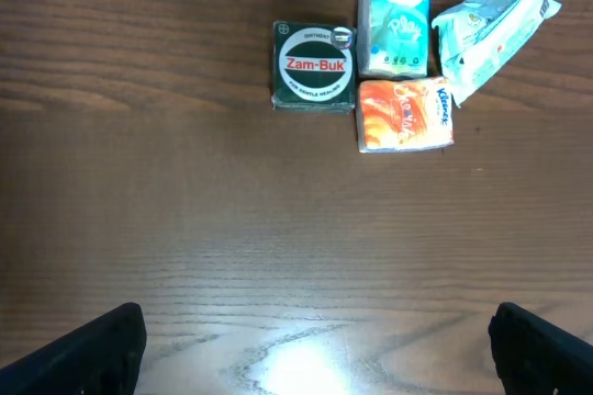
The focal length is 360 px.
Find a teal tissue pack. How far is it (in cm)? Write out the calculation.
Position in the image: (394, 20)
Opposite edges: (358, 39), (428, 39)
Apparent size = 428 - 358 = 70 px
True size ≈ 5.3 cm
Distance = focal length · true size / apparent size = 360 · 5.3 / 70 = 27.3 cm
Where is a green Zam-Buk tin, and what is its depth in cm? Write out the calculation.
Position in the image: (314, 53)
Opposite edges: (313, 109), (315, 24)
Apparent size = √((315 - 313)² + (109 - 24)²) = 85 px
True size ≈ 6.5 cm
Distance = focal length · true size / apparent size = 360 · 6.5 / 85 = 27.5 cm
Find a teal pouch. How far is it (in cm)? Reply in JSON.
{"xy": [487, 26], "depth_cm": 26.7}
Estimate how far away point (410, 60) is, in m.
0.272
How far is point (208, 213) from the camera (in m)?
0.286
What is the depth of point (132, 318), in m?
0.091
